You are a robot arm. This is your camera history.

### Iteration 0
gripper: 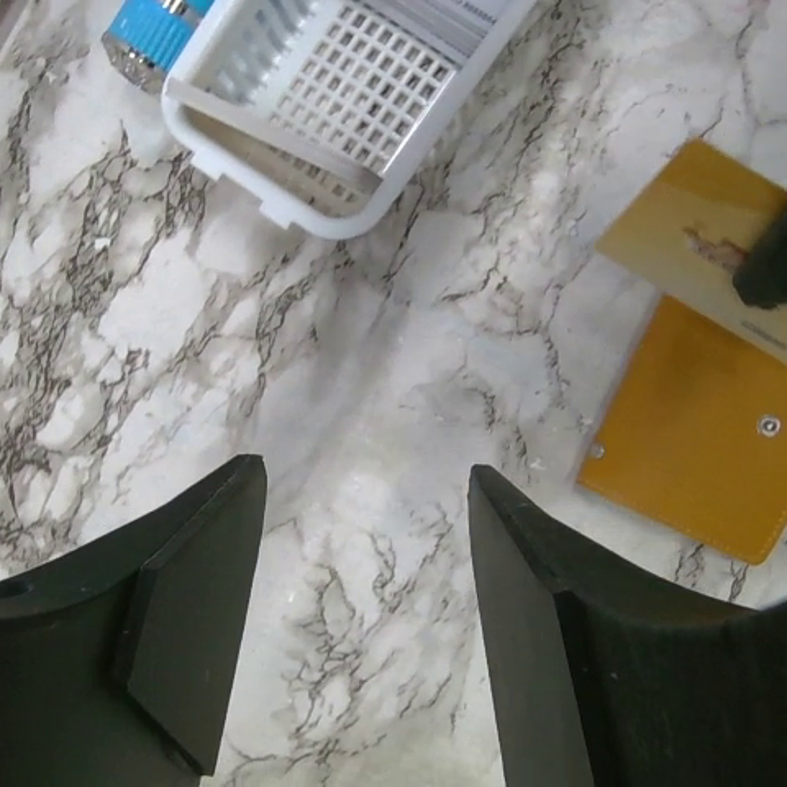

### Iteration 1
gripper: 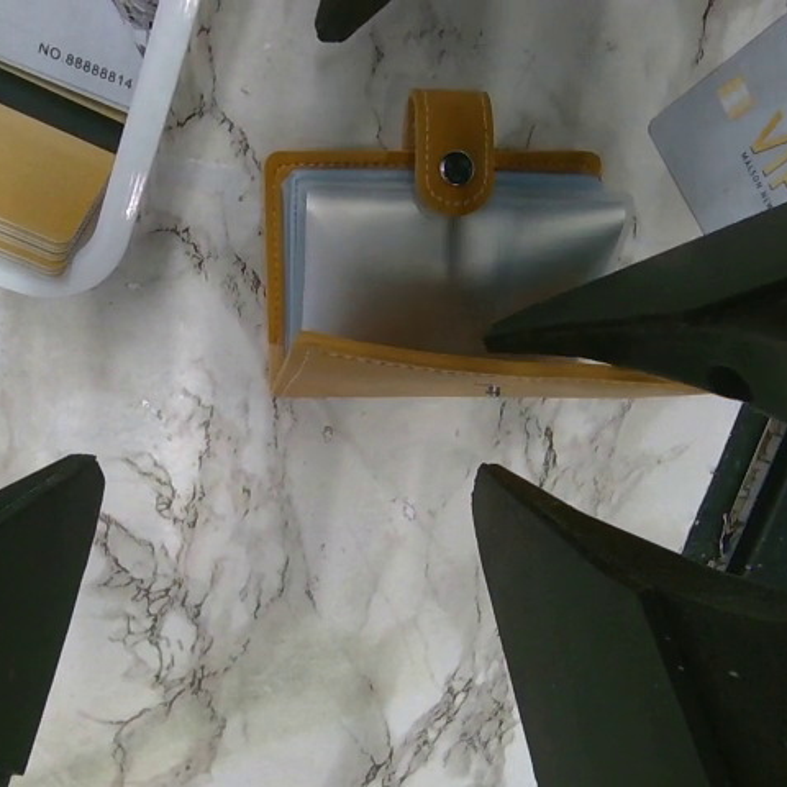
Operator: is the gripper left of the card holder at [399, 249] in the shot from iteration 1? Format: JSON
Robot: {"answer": true}
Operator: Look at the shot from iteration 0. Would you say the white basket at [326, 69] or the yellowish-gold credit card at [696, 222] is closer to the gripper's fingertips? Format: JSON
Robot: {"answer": "yellowish-gold credit card"}
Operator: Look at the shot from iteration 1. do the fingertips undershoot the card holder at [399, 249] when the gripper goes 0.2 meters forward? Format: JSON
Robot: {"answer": false}
